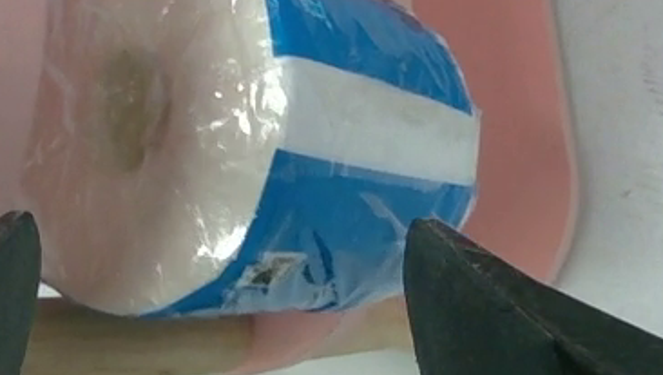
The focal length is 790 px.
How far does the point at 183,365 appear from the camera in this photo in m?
0.28

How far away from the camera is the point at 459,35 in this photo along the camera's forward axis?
453mm

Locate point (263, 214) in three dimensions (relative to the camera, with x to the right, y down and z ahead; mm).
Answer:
(-16, 6, 182)

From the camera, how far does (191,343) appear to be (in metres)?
0.28

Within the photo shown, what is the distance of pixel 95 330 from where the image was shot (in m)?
0.24

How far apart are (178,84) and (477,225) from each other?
0.27 m

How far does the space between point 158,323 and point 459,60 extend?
256mm

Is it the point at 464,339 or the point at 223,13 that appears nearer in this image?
the point at 464,339

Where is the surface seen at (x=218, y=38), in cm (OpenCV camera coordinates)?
(-2.7, -3.6, 18.5)

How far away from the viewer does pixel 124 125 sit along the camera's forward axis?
0.664 feet

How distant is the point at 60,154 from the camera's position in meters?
0.21

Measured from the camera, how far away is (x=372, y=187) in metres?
0.21

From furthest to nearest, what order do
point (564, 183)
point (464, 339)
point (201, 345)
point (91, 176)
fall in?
point (564, 183)
point (201, 345)
point (91, 176)
point (464, 339)

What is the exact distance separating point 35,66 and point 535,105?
1.063 ft

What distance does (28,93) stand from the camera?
147 mm

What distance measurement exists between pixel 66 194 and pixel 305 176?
2.83 inches

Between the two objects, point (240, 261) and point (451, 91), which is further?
point (451, 91)

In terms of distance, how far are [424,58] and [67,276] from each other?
0.12m

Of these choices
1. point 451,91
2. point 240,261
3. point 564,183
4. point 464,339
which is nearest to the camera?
point 464,339

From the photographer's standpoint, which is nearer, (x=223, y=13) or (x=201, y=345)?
(x=223, y=13)

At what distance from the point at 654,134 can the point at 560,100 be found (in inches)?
1.92

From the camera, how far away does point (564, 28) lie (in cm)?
44.7

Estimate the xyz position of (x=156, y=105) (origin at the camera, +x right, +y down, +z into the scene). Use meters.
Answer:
(-0.044, -0.021, 0.195)
